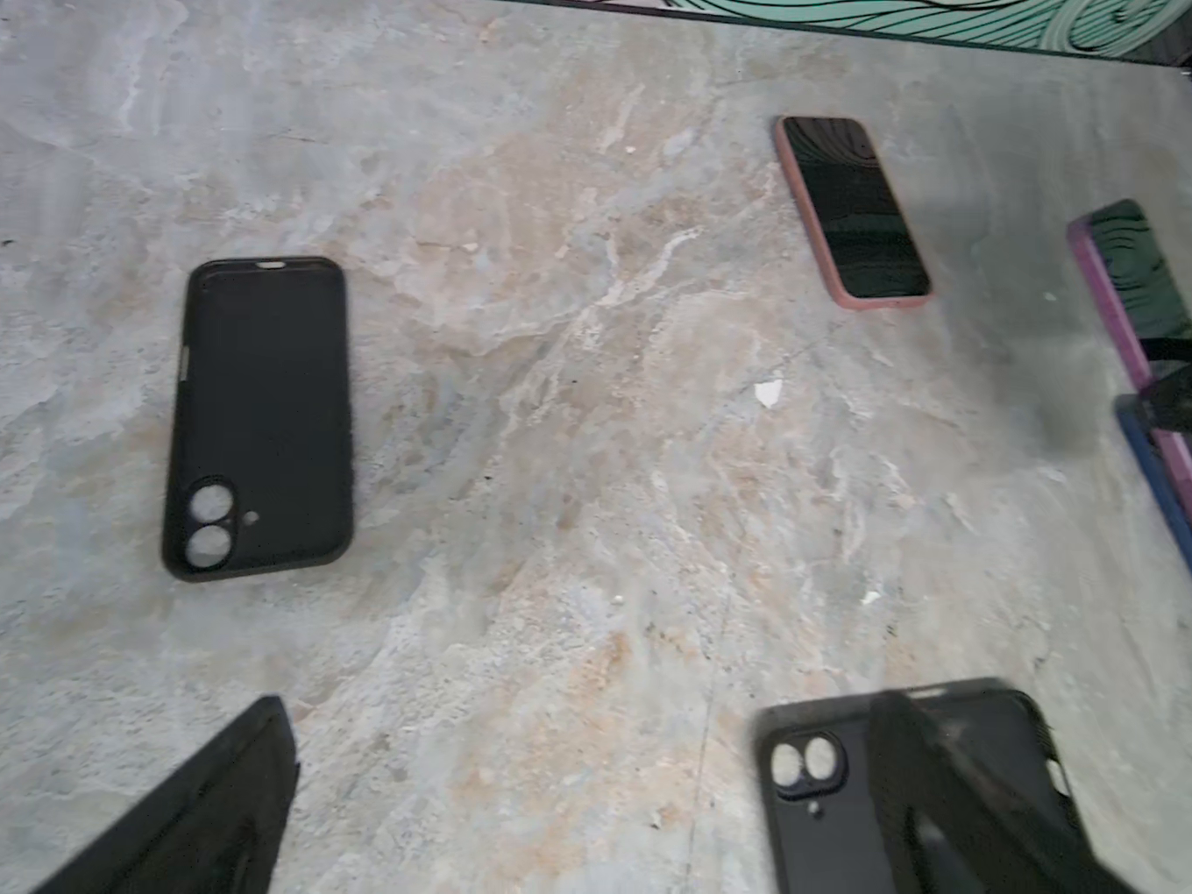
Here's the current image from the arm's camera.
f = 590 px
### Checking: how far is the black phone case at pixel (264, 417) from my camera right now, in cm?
28.0

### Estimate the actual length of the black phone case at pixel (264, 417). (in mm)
151

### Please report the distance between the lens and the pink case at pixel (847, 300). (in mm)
373

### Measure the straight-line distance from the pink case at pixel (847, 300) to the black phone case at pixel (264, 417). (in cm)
33.9

